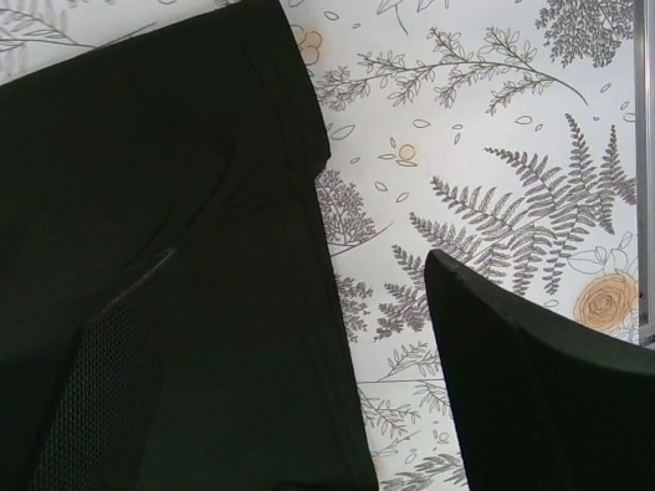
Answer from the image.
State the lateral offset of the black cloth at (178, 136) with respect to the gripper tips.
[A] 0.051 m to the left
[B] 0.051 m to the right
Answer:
[A] 0.051 m to the left
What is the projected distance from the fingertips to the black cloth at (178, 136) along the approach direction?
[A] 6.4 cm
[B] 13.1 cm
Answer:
[A] 6.4 cm
